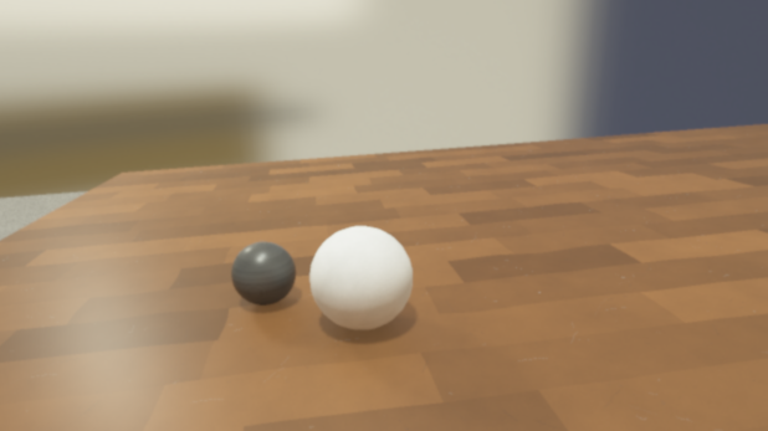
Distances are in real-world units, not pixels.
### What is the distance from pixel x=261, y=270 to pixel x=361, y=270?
approx. 2.9 inches

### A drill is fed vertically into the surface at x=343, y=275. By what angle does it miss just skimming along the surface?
approx. 27 deg

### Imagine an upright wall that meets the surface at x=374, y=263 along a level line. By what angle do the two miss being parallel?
approx. 37 deg

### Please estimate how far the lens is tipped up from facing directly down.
approx. 73 deg

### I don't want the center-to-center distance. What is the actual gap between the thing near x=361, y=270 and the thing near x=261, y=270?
approx. 0.9 inches

